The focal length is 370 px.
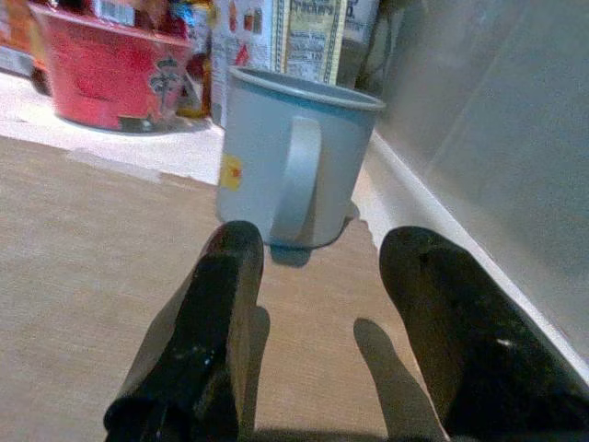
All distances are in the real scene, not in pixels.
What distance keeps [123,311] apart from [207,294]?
0.08 metres

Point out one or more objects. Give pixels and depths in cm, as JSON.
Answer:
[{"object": "grey mug", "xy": [293, 168], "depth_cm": 14.4}]

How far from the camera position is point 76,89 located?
0.980ft

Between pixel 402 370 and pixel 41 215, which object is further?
pixel 41 215

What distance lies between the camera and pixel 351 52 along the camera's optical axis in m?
0.40

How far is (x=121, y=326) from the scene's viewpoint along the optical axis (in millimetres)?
123

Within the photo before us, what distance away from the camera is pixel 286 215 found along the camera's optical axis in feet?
0.50

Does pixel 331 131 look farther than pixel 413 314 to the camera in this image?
Yes

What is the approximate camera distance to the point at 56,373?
103 mm

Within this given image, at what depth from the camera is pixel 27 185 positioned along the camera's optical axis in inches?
7.66

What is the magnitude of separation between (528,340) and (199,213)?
0.18 m

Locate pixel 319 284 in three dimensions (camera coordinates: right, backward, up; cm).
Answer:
(1.1, -17.2, -3.0)

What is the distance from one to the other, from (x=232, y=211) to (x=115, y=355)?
3.72 inches

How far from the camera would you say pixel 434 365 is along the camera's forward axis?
7.9 cm

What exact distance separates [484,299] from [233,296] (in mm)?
45

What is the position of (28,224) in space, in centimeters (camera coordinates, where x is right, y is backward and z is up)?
(-11.7, -16.3, -0.3)

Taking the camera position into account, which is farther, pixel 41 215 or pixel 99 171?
pixel 99 171

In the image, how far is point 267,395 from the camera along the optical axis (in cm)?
11.2
